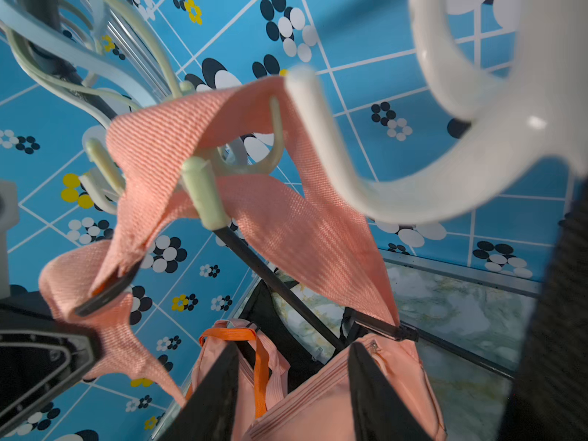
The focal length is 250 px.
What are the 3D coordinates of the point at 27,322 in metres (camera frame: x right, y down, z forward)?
(-0.140, 0.050, 0.127)

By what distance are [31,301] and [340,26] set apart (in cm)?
39.2

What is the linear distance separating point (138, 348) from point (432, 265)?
546 millimetres

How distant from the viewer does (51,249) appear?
0.50 m

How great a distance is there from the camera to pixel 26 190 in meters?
0.47

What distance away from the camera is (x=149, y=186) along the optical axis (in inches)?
3.46

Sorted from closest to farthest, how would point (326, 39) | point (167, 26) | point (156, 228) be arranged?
point (156, 228) → point (326, 39) → point (167, 26)

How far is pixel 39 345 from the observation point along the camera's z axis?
0.13 m

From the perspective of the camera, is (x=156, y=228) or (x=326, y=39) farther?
(x=326, y=39)

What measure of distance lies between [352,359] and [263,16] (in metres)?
0.43

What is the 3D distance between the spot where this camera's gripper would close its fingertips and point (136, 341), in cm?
9.6

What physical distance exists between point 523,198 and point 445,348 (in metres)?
0.25

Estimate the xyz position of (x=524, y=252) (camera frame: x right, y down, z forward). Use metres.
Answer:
(0.375, 0.049, 0.413)

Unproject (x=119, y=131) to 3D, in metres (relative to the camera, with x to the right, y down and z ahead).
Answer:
(-0.061, -0.029, 0.084)

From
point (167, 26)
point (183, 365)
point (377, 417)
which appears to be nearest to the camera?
point (377, 417)

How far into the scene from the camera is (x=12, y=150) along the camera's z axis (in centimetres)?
44.8

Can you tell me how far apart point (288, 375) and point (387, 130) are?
0.47 metres

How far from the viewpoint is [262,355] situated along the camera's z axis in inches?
19.81

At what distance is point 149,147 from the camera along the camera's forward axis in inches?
3.25

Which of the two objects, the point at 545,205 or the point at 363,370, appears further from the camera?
the point at 545,205

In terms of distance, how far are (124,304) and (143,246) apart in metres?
0.05

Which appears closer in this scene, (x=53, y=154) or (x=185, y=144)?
(x=185, y=144)

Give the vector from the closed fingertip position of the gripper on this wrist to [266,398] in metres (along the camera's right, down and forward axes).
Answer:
(-0.048, 0.251, 0.353)

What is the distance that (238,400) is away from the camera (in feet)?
1.63

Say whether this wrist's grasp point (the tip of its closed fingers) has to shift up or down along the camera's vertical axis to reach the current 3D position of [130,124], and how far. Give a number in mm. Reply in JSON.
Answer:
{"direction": "up", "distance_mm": 80}

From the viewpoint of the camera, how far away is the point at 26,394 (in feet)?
0.41

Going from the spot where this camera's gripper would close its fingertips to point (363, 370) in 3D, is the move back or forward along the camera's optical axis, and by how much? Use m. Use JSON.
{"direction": "back", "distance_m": 0.017}
